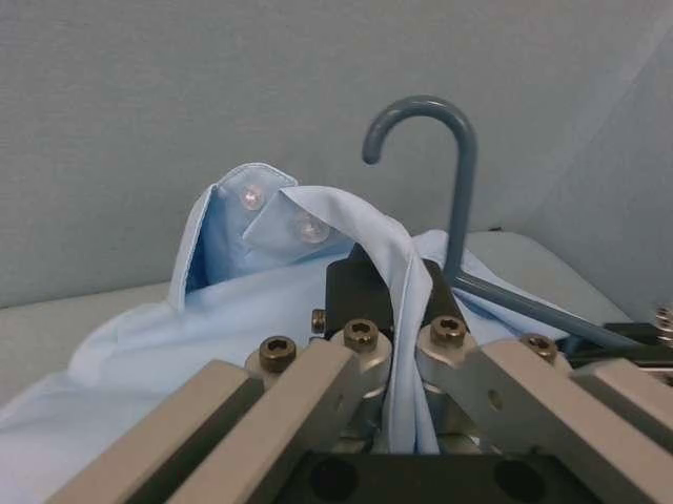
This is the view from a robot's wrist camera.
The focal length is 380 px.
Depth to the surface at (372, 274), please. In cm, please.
It's about 16.5 centimetres away.

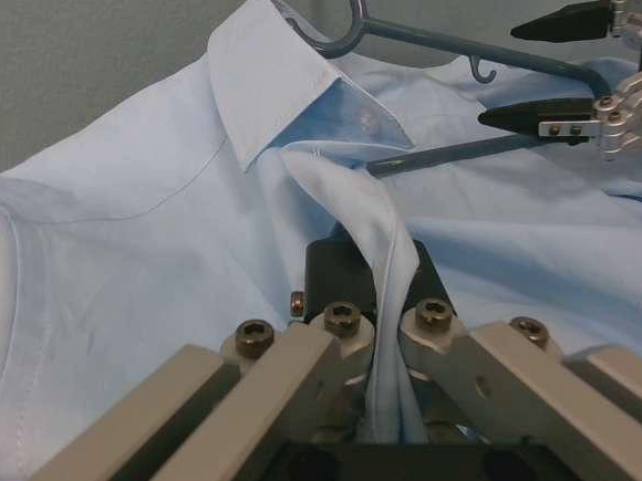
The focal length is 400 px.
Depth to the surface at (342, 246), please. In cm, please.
It's about 17.5 centimetres away.

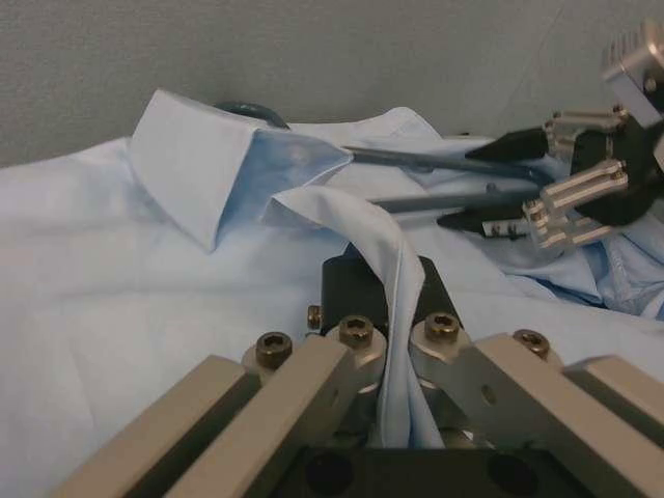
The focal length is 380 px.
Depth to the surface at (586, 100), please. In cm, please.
It's about 48.7 centimetres away.

